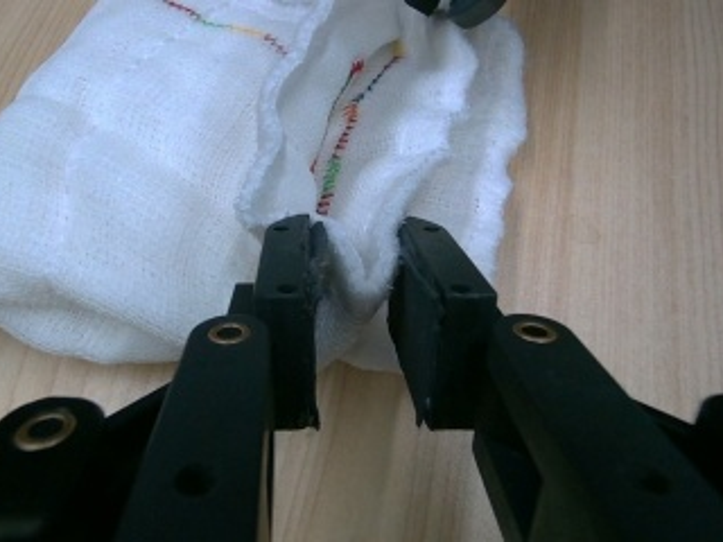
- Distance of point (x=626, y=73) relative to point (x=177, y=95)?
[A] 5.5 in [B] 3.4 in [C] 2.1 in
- [A]
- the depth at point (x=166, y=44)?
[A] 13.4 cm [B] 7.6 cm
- [A]
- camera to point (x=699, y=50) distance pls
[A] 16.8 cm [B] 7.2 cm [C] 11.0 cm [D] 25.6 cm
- [A]
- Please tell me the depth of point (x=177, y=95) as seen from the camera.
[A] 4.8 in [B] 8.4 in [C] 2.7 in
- [A]
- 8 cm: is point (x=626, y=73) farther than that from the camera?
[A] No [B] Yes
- [B]
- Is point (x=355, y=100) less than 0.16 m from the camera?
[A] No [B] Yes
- [B]
